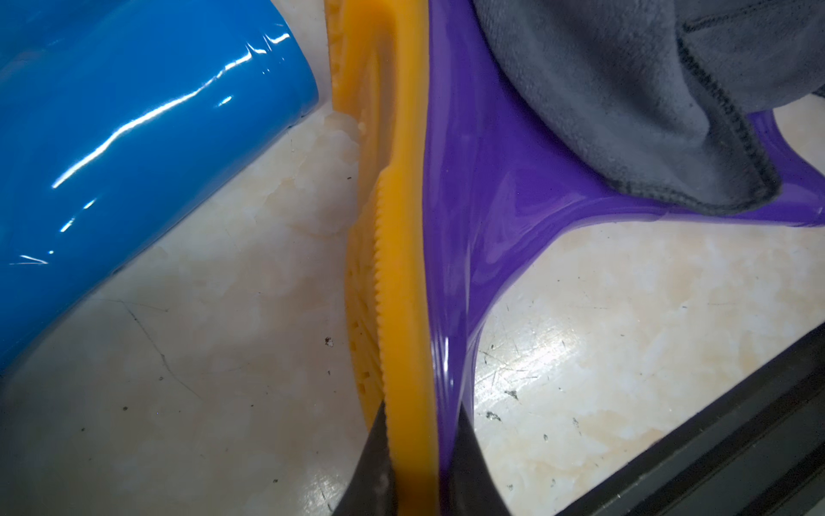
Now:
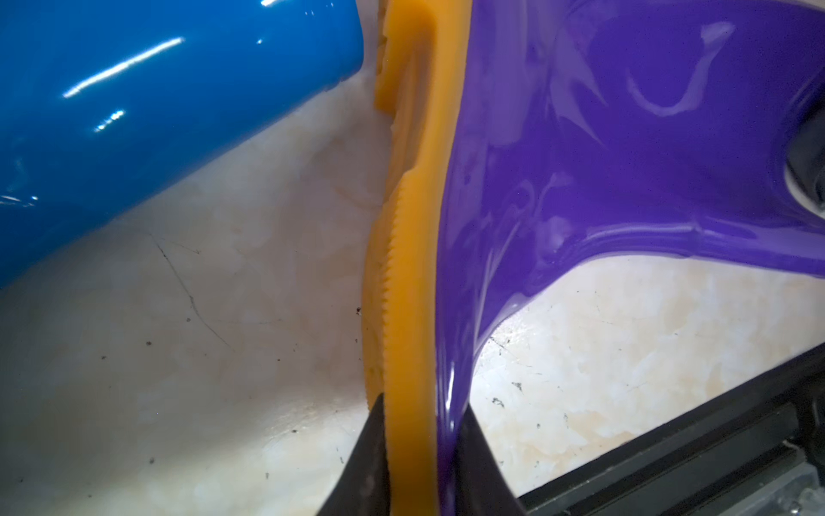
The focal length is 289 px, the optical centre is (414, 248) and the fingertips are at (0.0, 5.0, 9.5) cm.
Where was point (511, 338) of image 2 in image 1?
[495, 342]
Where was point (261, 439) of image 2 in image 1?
[241, 494]
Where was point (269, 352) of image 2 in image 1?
[242, 399]
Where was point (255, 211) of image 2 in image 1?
[216, 262]
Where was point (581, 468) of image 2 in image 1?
[608, 481]
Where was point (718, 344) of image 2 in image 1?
[739, 310]
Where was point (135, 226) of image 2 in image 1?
[108, 298]
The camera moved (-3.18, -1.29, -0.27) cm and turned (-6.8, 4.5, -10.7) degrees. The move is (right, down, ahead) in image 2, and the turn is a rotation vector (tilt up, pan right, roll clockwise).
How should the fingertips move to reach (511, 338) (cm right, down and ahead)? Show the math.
In image 1: (495, 342)
Lens distortion: small
Corrected for the turn = (495, 342) rotated by (6.8, -4.5, 10.7) degrees = (454, 315)
Shift in x = 454 - 511 = -57 px
Pixels from centre = 454 - 414 = 40 px
Depth = (focal length * move right - pixels from centre * move ahead) / shift = (289 * (-3.18) - 40 * (-0.27)) / (-57) = (-919.02 - (-10.8)) / (-57) = -908.22 / (-57) = 15.9 cm
Right of the camera: about 5.3 cm
Down from the camera: about 4.6 cm
Offset = (right, down, depth) - fingertips = (5.3, 4.6, 15.9) - (0.0, 5.0, 9.5) = (5.3, -0.4, 6.4) cm
Between the fingers? no
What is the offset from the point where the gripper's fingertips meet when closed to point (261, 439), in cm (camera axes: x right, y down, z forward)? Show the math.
In image 1: (241, 494)
Lens distortion: small
Corrected for the turn = (241, 494) rotated by (6.8, -4.5, 10.7) degrees = (186, 416)
Shift in x = 186 - 261 = -75 px
Pixels from centre = 186 - 414 = -228 px
Depth = (focal length * move right - pixels from centre * move ahead) / shift = (289 * (-3.18) - (-228) * (-0.27)) / (-75) = (-919.02 - 61.56) / (-75) = -980.58 / (-75) = 13.1 cm
Right of the camera: about -7.0 cm
Down from the camera: about 8.1 cm
Offset = (right, down, depth) - fingertips = (-7.0, 8.1, 13.1) - (0.0, 5.0, 9.5) = (-7.0, 3.1, 3.6) cm
Between the fingers? no
